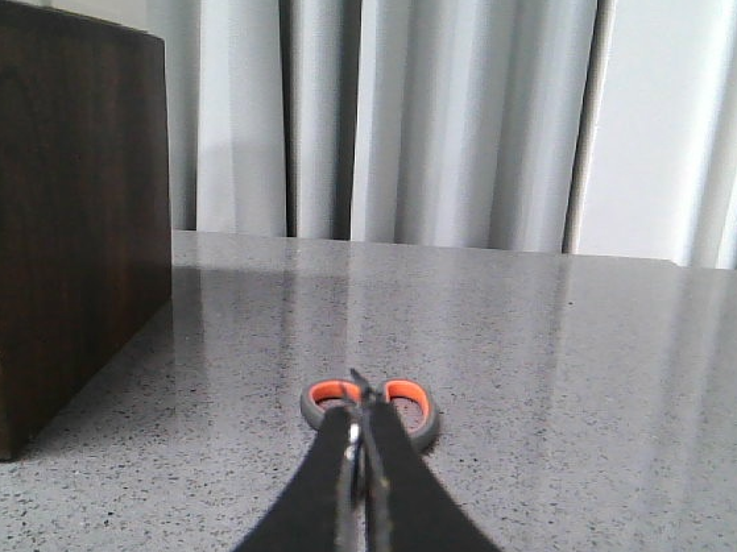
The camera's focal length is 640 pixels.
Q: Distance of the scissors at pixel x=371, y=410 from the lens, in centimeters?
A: 11.2 cm from the camera.
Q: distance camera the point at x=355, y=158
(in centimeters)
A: Its depth is about 74.7 cm.
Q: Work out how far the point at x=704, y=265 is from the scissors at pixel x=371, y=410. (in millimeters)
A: approx 742 mm
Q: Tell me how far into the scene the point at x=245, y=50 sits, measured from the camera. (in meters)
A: 0.694 m from the camera.
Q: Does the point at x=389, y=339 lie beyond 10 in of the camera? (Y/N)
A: Y
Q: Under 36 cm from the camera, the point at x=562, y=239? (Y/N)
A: N
